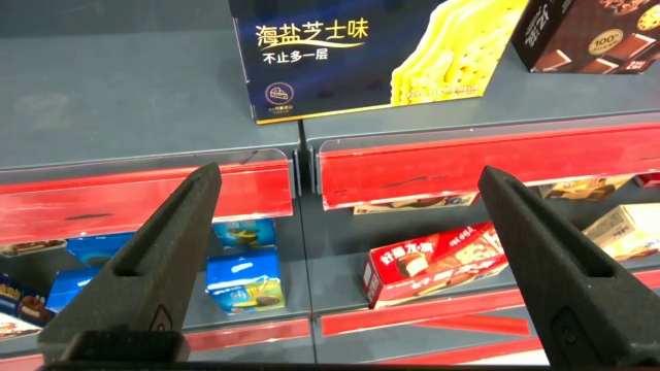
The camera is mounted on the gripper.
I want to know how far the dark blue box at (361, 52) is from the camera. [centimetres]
19.7 centimetres, roughly.
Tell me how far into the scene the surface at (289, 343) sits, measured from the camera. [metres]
Approximately 0.575 metres.
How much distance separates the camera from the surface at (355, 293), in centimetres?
It's 56.6 centimetres away.
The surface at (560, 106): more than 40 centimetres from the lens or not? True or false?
false
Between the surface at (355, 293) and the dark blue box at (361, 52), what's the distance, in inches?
17.8 inches
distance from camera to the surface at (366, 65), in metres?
0.205 metres from the camera.
